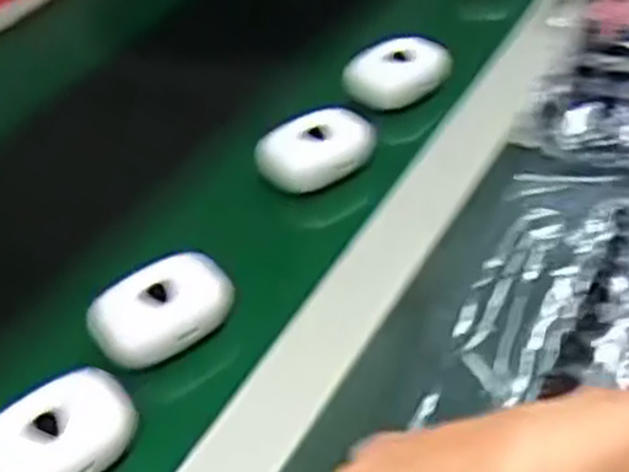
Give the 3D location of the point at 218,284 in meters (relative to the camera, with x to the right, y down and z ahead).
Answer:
(-0.046, 0.023, 0.454)

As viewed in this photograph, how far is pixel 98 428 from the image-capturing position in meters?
0.40

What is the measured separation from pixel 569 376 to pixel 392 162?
0.812 ft

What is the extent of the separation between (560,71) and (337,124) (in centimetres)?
13.3

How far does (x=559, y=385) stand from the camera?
1.284ft

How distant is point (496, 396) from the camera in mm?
390

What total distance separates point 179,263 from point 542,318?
0.578 ft

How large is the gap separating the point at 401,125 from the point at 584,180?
5.92 inches

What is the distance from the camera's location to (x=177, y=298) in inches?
17.39

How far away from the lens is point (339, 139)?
523mm

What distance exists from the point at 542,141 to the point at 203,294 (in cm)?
20.5

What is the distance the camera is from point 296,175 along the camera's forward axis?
1.698 ft

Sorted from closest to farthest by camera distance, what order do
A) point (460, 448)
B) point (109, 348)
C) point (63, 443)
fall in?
point (460, 448)
point (63, 443)
point (109, 348)

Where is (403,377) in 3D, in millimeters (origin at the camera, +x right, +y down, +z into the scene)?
(40, 63, 407)

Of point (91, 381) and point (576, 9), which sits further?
point (576, 9)

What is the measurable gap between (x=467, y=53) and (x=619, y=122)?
26.0cm

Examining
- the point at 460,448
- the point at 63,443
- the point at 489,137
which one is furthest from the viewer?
the point at 489,137

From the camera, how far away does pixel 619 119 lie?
48.5 centimetres

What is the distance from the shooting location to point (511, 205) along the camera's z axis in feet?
1.57

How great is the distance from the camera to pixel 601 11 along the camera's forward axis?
1.869ft

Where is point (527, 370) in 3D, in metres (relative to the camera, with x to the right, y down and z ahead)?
(0.094, 0.059, 0.399)

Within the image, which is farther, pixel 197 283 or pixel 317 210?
pixel 317 210

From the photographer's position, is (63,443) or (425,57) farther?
(425,57)
